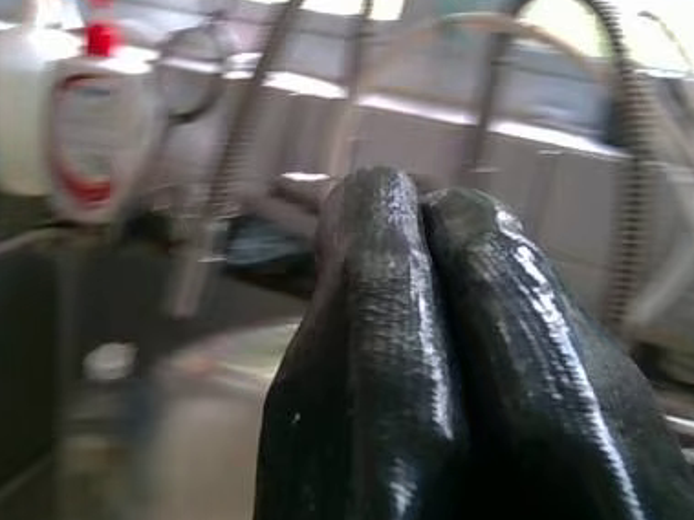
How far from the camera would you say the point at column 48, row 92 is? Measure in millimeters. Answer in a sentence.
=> Relative to the camera, the point at column 48, row 92 sits at a depth of 570 mm.
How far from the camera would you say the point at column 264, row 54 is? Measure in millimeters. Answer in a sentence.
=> Relative to the camera, the point at column 264, row 54 sits at a depth of 367 mm.
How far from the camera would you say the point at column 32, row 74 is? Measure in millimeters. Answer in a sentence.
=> Relative to the camera, the point at column 32, row 74 sits at a depth of 568 mm.
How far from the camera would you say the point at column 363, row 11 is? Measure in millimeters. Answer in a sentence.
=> Relative to the camera, the point at column 363, row 11 sits at a depth of 439 mm.
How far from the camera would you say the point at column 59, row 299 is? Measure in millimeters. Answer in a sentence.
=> Relative to the camera, the point at column 59, row 299 sits at a depth of 617 mm.
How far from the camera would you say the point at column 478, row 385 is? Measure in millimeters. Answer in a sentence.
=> Relative to the camera, the point at column 478, row 385 sits at a depth of 61 mm.
